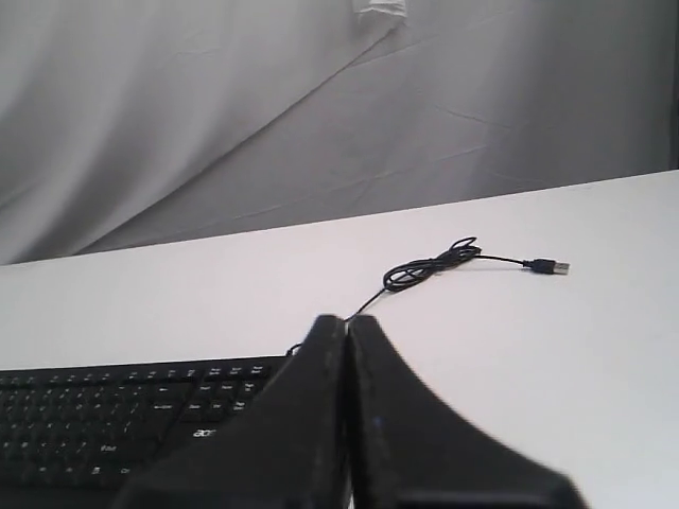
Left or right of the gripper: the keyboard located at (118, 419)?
Looks like left.
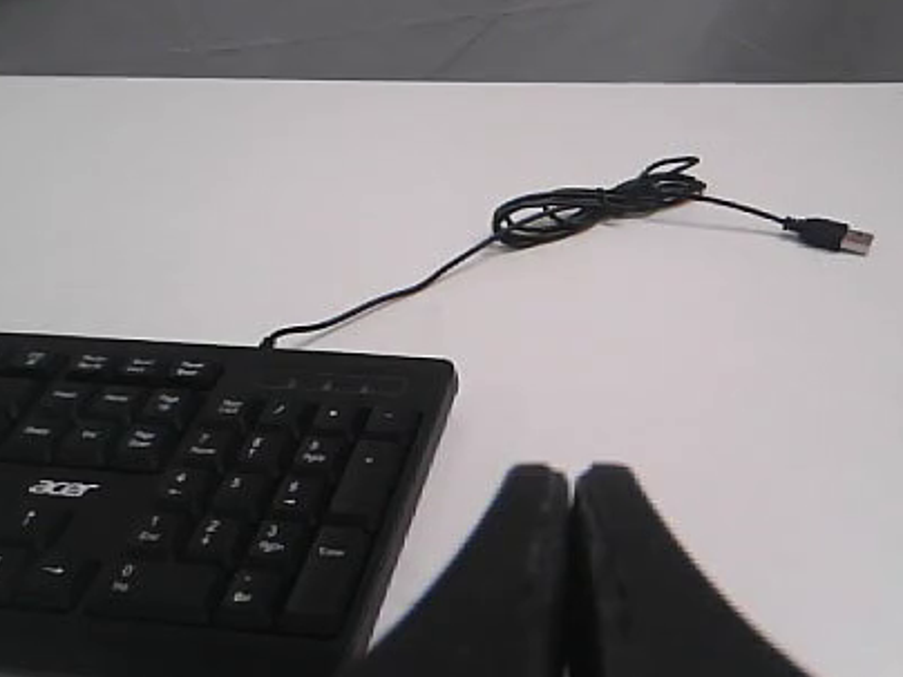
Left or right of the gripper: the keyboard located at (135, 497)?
Looks like left.
